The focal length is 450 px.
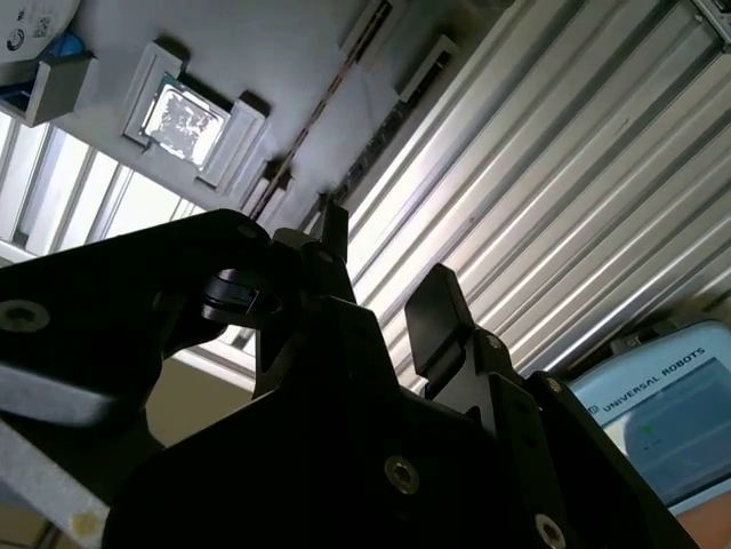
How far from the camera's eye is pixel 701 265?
0.318m

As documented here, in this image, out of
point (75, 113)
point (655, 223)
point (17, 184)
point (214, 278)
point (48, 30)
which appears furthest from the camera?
point (655, 223)

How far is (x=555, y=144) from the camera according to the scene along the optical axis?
268mm

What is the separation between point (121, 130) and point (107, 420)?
22.0cm

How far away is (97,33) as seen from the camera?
22.3 centimetres

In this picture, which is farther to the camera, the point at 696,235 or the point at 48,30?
the point at 696,235

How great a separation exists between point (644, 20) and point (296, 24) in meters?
0.181

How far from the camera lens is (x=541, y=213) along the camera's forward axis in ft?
0.957

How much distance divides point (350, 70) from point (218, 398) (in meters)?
0.275

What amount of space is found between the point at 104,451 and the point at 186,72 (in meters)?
0.222

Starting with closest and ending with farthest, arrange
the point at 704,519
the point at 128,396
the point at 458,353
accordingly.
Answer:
the point at 128,396 → the point at 458,353 → the point at 704,519

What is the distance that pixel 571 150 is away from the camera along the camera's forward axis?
0.887 feet

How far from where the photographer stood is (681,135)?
26.7cm

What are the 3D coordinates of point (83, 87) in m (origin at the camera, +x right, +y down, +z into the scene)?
(-0.148, -0.098, 0.235)

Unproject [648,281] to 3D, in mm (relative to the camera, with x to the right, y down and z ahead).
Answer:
(206, 6, 326)

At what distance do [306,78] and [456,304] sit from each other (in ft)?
0.539

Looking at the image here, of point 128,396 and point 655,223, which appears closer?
point 128,396

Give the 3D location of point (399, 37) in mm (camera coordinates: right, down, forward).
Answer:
(18, -121, 229)

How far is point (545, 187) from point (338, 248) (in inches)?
7.99

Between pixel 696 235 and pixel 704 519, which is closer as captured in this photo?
pixel 696 235

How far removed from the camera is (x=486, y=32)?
0.755 ft

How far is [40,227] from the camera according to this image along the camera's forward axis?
0.936 feet

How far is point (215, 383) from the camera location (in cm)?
36.5
